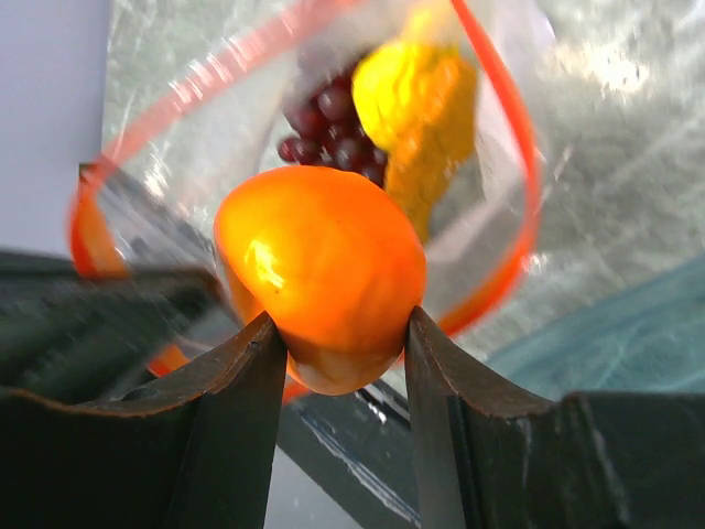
Question: How far apart sideways are the gripper tips and the knobbly orange plastic toy fruit at pixel 320,250, and in what direction?
Answer: left by 0.5 cm

Question: Find the distance between the knobbly orange plastic toy fruit at pixel 320,250 and the camera.
Answer: approximately 11.3 cm

